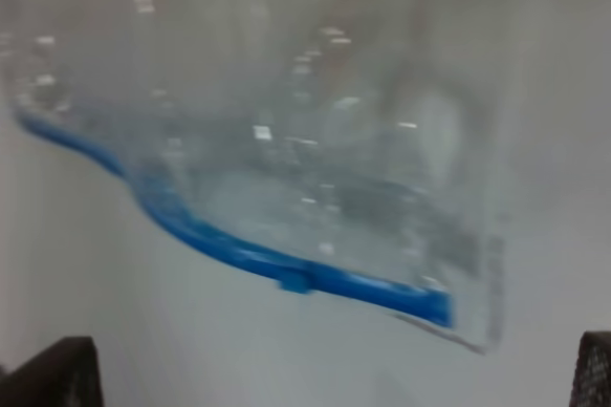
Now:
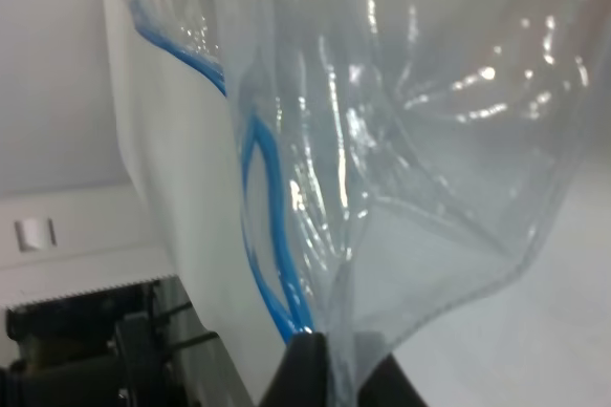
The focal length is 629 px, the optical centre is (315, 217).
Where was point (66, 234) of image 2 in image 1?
out of view
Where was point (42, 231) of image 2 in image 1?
out of view
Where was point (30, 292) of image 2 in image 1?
out of view
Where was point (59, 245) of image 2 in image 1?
out of view
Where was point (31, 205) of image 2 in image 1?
out of view
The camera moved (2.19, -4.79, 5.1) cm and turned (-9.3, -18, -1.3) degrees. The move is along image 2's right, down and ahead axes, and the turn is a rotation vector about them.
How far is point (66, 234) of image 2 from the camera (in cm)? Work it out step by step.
In image 1: out of view, so can't triangulate
Depth by eye ~ 142.8 cm
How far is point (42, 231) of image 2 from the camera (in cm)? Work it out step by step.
In image 1: out of view, so can't triangulate
Depth by eye ~ 139.8 cm
